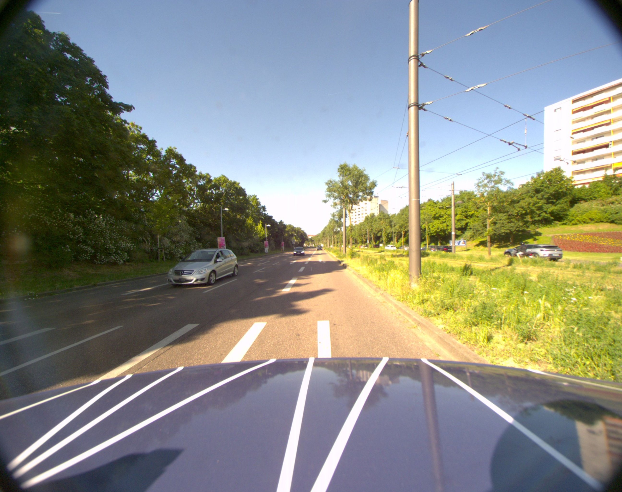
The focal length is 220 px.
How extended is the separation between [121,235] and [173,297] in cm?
1326

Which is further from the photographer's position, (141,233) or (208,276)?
(141,233)

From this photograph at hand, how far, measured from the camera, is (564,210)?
34.1 m

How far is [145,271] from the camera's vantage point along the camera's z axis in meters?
15.2

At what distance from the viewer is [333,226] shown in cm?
3755

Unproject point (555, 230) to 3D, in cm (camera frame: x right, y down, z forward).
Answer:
(3866, -285, 3474)

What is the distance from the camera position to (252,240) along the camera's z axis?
47.9 meters

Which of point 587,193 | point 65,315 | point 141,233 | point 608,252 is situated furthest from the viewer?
point 587,193

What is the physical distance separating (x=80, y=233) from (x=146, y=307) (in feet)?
39.5

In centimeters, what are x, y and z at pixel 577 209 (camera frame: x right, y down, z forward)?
(4189, -615, 3451)

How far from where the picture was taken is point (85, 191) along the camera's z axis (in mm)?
10198

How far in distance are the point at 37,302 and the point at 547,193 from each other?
55386 mm

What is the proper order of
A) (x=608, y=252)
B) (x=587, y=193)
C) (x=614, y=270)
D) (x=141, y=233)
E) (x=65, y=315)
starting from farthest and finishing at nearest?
(x=587, y=193), (x=608, y=252), (x=141, y=233), (x=614, y=270), (x=65, y=315)

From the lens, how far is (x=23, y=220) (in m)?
11.9

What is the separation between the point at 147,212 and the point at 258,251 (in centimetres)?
2611

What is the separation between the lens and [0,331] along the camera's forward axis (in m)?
4.96

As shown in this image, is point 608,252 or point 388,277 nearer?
point 388,277

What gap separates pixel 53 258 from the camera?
11459mm

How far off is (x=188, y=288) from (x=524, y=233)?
1980 inches

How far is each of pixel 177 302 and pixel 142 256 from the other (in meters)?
13.7

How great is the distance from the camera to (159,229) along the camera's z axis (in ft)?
60.3

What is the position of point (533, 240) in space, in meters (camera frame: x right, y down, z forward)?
(34.54, -1.32, 34.14)

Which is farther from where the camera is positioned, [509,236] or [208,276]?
[509,236]
